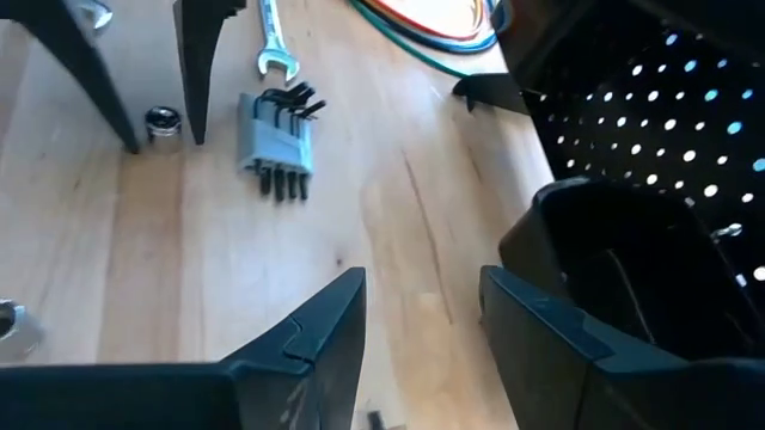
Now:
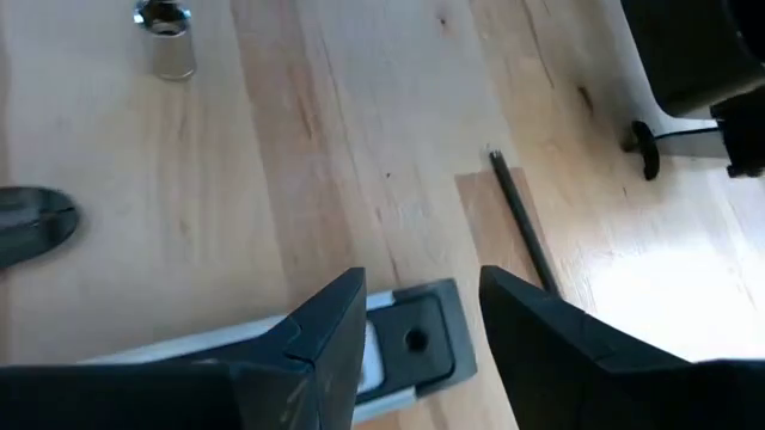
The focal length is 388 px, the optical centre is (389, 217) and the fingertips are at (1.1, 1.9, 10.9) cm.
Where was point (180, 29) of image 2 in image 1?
[7, 331]
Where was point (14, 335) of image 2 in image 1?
out of view
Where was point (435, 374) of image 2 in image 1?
out of view
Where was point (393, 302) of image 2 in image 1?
out of view
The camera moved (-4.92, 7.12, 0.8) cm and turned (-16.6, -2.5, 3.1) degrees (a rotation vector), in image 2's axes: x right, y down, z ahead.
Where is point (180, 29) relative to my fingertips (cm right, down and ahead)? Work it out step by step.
In image 1: (7, 331)
Lens distortion: small
With the camera's turn undone = (7, 331) rotated by (16.6, 2.5, -3.1) degrees = (58, 232)
Parallax in y = 232 - 29 = 203 px
Pixels from centre = 232 - 217 = 15 px
Depth = (focal length · move down - pixels from centre · move ahead) / parallax = (388 · 7.12 - 15 · 0.8) / 203 = (2762.56 - 12) / 203 = 2750.56 / 203 = 13.5 cm
Right of the camera = (x - centre x) · depth / focal length = (180 - 389) · 13.5 / 388 = -7.3 cm
Down from the camera = (y - centre y) · depth / focal length = (29 - 217) · 13.5 / 388 = -6.5 cm
From the fingertips = (right, down, depth) - fingertips = (-7.3, -6.5, 13.5) - (1.1, 1.9, 10.9) = (-8.4, -8.4, 2.6) cm
Between the fingers? no
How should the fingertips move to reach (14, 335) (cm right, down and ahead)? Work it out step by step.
In image 1: out of view, so can't triangulate
Estimated depth ≈ 11.6 cm
Right of the camera = (x - centre x) · depth / focal length = (14 - 389) · 11.6 / 388 = -11.2 cm
Down from the camera = (y - centre y) · depth / focal length = (335 - 217) · 11.6 / 388 = 3.5 cm
From the fingertips = (right, down, depth) - fingertips = (-11.2, 3.5, 11.6) - (1.1, 1.9, 10.9) = (-12.3, 1.6, 0.7) cm
Between the fingers? no
